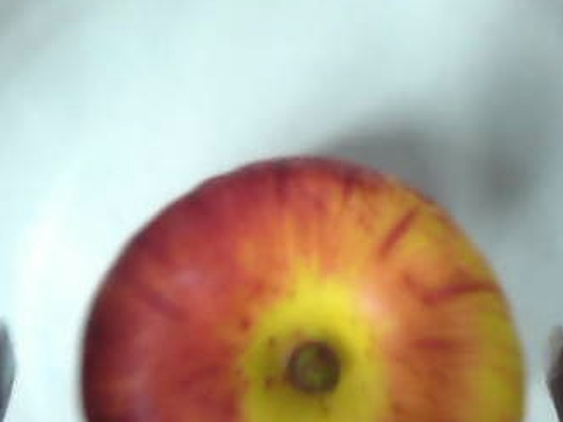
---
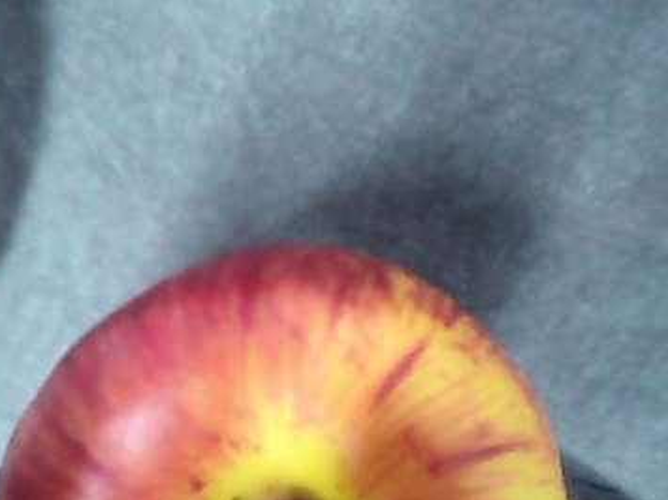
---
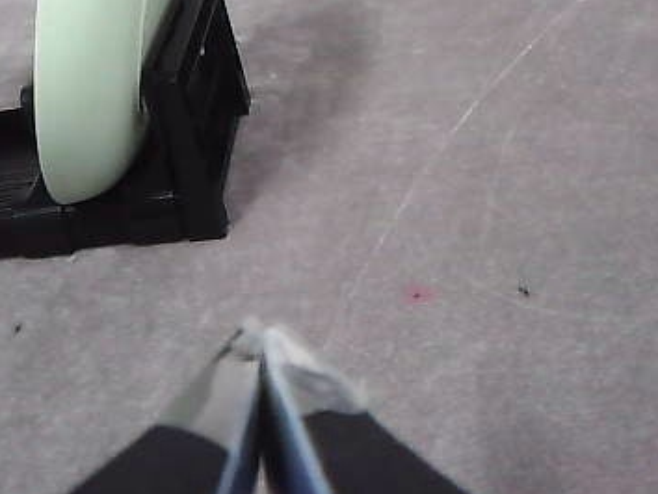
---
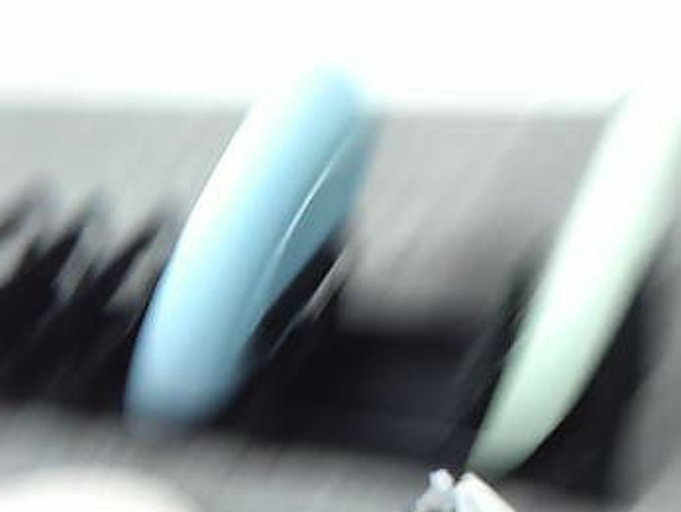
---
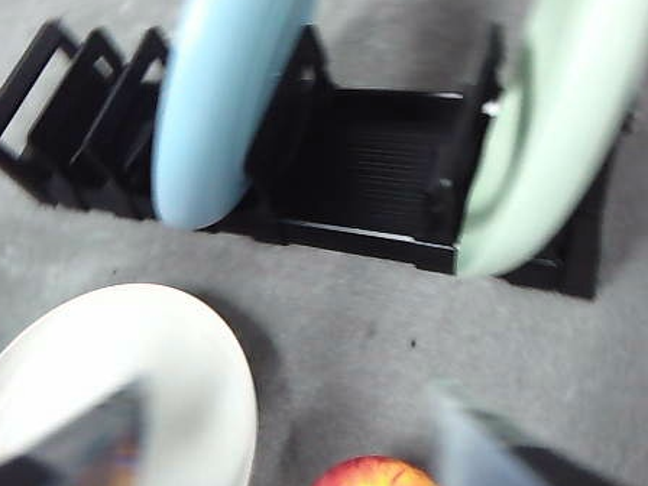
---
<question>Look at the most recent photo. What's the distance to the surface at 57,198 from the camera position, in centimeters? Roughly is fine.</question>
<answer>49 cm</answer>
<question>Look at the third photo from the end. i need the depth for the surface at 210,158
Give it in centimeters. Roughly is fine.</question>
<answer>35 cm</answer>
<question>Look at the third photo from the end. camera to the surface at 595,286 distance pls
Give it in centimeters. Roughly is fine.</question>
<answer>30 cm</answer>
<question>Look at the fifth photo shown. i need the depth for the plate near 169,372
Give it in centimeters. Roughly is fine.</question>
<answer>38 cm</answer>
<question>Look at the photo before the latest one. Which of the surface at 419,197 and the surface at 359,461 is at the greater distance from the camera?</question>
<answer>the surface at 419,197</answer>
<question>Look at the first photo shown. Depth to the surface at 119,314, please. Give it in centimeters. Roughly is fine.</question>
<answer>11 cm</answer>
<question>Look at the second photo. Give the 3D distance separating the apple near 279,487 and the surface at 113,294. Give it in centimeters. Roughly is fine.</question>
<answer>8 cm</answer>
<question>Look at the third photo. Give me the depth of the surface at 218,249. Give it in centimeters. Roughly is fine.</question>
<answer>35 cm</answer>
